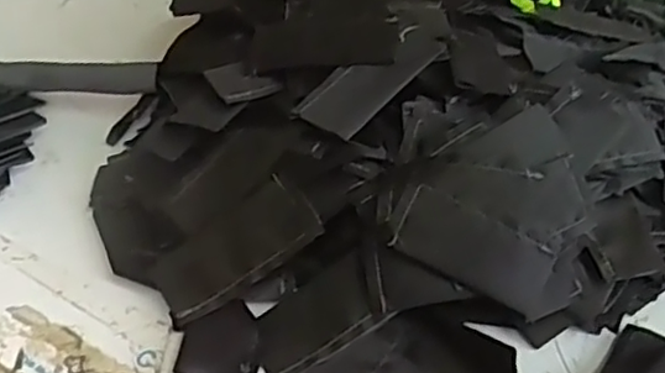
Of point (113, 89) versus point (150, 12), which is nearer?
point (113, 89)

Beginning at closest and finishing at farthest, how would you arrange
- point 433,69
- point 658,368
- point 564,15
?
point 658,368, point 433,69, point 564,15

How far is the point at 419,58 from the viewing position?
55.1 cm

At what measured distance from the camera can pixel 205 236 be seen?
53.9 centimetres

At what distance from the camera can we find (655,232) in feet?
1.802

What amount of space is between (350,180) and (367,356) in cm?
12.0

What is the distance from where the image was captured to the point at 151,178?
57.1 cm

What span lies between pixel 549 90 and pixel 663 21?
37.3 centimetres

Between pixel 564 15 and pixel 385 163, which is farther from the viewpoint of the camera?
pixel 564 15

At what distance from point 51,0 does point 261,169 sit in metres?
0.434

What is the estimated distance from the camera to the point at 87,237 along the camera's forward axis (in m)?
0.562

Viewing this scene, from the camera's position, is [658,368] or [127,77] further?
[127,77]

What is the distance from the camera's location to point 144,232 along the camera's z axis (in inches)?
21.73

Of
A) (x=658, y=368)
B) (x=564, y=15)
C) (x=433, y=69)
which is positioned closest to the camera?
(x=658, y=368)

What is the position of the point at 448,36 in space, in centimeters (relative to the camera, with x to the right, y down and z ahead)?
(9.0, -11.6, 57.3)

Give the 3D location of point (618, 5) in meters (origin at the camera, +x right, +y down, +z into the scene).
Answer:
(0.328, -0.208, 0.842)

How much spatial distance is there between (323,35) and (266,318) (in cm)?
22.3

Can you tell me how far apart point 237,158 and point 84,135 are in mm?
178

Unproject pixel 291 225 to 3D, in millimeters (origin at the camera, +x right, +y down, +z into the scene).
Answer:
(-29, 27, 523)

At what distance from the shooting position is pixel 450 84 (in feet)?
1.757

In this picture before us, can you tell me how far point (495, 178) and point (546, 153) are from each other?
0.149 feet

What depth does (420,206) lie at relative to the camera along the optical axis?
49.8cm

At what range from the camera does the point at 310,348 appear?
1.651 ft
